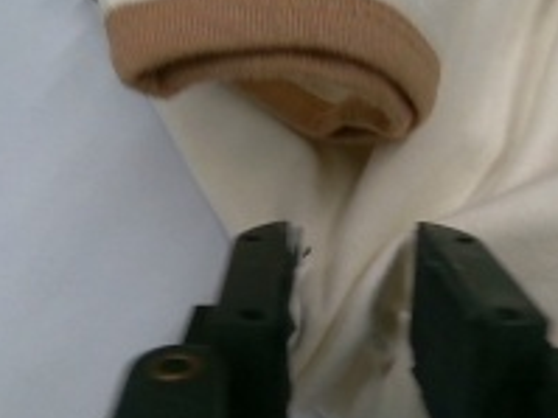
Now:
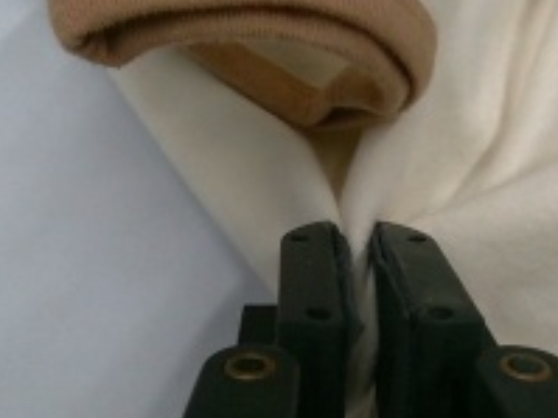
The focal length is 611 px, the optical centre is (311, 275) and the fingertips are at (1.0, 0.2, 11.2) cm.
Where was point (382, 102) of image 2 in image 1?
[389, 125]
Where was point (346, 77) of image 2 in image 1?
[357, 100]
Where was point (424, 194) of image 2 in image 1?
[438, 199]
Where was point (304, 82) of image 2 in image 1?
[317, 96]
